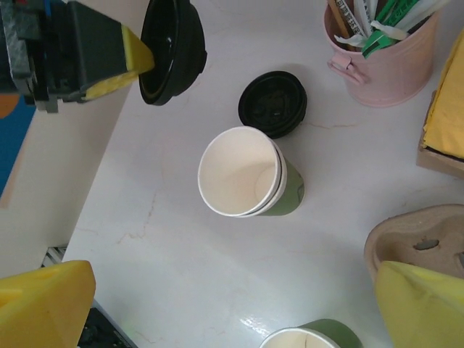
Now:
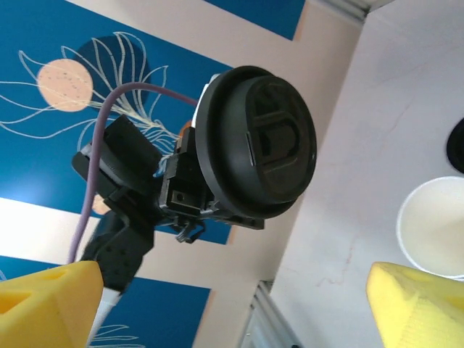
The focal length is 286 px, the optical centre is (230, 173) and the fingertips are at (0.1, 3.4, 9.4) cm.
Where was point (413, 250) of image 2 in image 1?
[211, 196]
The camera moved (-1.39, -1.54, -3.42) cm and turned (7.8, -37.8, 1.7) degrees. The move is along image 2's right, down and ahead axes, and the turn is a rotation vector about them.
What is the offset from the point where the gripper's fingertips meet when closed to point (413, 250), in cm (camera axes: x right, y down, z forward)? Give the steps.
In image 1: (211, 196)
Lens distortion: small, but the point shifts too little to triangulate reliably
Depth by eye ≈ 26.8 cm
Right of the camera ≈ 17.4 cm
Down from the camera ≈ 7.3 cm
From the fingertips = (right, down, depth) - fingertips = (17.4, 7.3, 26.8) - (0.1, 3.4, 9.4) = (17.3, 3.9, 17.4) cm
Between the fingers? no
